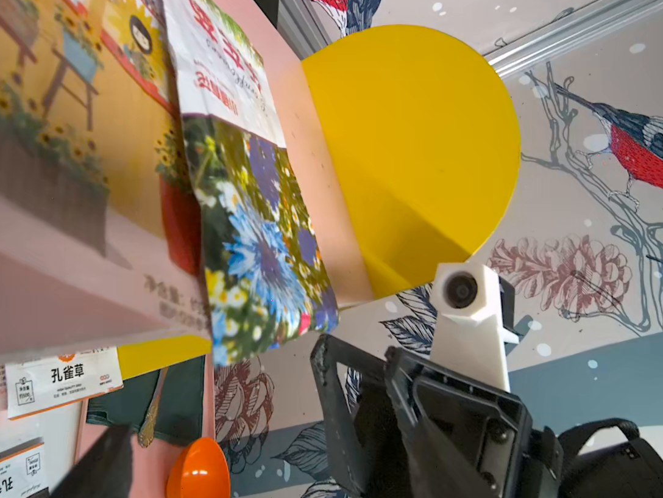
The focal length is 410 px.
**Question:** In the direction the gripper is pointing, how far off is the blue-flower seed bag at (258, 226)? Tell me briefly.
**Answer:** The axial distance from the jaws to the blue-flower seed bag at (258, 226) is 63 mm.

